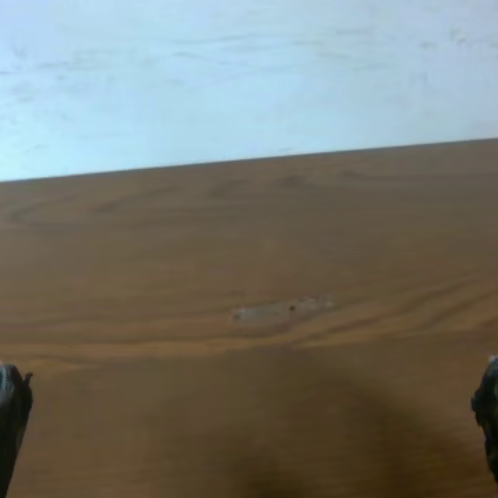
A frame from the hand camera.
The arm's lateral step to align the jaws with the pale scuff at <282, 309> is 1.2 in right.
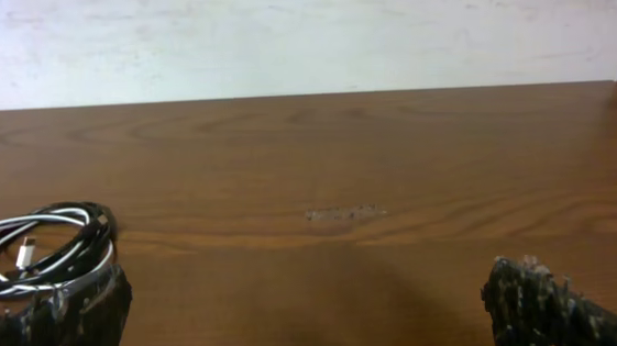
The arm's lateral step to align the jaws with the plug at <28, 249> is 10.2 in left.
